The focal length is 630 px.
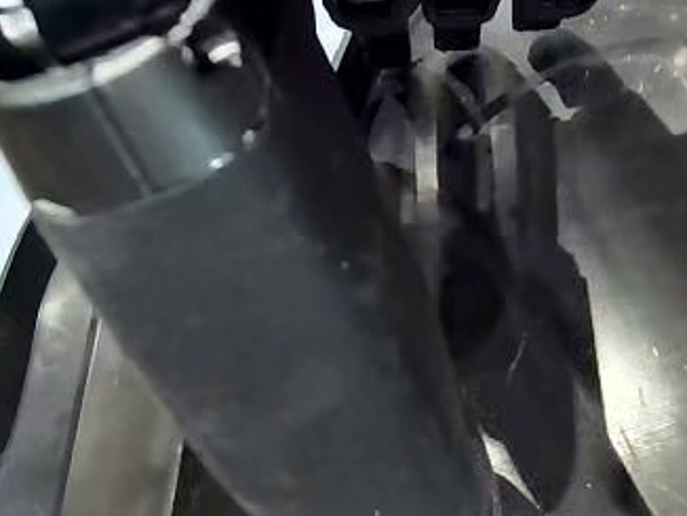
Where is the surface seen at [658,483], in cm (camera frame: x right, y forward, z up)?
(5.6, 11.3, -4.0)

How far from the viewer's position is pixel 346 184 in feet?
0.224

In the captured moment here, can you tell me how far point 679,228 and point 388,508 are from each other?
0.267 ft

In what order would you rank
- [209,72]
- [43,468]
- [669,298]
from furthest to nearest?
[43,468] → [669,298] → [209,72]

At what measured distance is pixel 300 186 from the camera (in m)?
0.063

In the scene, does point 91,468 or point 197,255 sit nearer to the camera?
point 197,255

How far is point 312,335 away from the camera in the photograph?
0.227ft

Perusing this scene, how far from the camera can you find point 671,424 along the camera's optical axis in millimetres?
115

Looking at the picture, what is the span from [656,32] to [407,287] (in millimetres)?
102

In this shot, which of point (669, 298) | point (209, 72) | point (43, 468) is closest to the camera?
point (209, 72)

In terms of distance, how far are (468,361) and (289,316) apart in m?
0.076

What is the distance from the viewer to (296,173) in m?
0.062

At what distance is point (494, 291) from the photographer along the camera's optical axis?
0.139 m

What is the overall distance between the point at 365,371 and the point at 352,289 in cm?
1.0

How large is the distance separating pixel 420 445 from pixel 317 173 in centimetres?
3.7

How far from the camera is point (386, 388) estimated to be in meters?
0.075

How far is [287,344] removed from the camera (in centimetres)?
6.9

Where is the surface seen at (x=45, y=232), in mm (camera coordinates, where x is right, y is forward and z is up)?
(-27, 62, 3)

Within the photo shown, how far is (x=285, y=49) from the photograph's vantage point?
2.52 inches

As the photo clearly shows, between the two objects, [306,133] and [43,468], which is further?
[43,468]

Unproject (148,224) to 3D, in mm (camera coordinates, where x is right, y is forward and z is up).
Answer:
(-17, 60, 3)

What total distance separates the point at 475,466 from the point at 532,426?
1.74 inches
